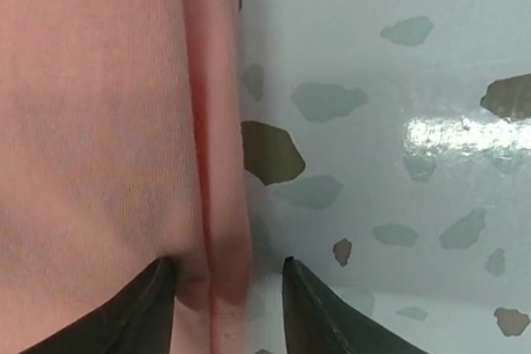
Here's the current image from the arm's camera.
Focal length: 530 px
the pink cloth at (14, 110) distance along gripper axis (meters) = 0.014
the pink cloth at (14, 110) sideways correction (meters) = 0.049 to the left
